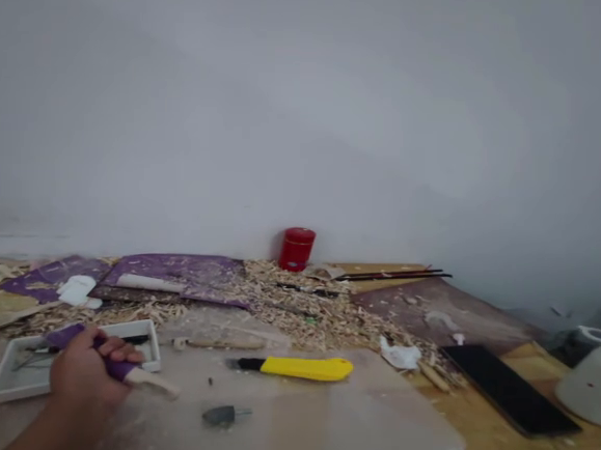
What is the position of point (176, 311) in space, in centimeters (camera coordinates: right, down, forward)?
(-20.5, 19.0, 50.2)

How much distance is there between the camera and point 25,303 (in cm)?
48.9

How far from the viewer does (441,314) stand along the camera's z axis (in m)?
0.655

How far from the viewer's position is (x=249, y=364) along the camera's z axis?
435 mm

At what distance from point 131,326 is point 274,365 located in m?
0.223

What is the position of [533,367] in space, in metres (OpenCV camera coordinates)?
(0.350, 0.292, 0.538)

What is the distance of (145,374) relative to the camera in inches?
11.77

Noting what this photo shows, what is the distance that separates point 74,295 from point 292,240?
0.442 meters

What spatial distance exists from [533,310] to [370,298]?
0.894 m

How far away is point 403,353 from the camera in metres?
0.501

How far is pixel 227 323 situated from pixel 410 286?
438mm

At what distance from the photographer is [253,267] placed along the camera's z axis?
0.723 m

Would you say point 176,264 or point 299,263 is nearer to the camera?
point 176,264

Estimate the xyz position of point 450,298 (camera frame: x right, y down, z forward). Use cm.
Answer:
(31.5, 21.3, 73.9)

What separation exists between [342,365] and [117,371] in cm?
29.3

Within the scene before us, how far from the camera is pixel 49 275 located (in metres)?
0.551

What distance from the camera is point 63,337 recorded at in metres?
0.317

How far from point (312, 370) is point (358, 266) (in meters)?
0.438

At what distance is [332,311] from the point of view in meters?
0.598
